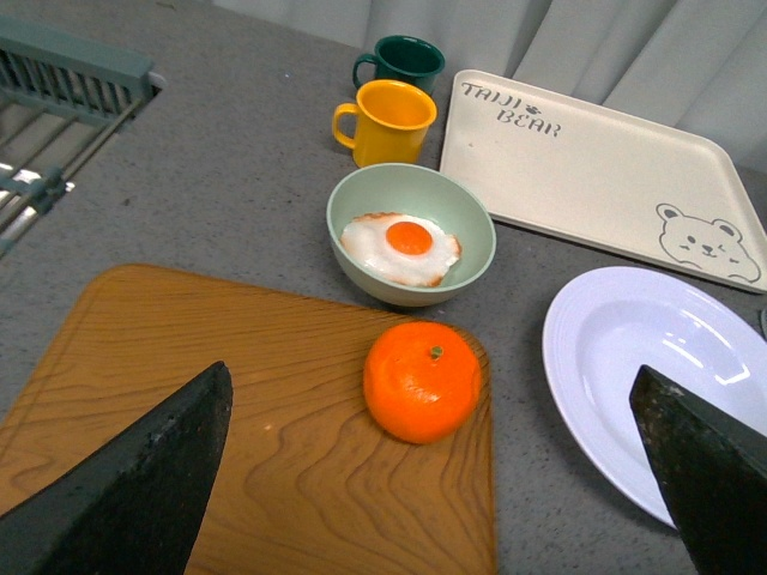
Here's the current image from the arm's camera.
How much jaw opening does the orange at (421, 380) require? In inches, please. No need to be exact. Just the number.
Answer:
3
Depth reading at the orange at (421, 380)? In inches, please. No need to be exact. Just the number.
Answer:
11
What's the distance between the plate at (622, 359) and the orange at (421, 380)? In inches, please. No need to be exact. Just the number.
Answer:
8
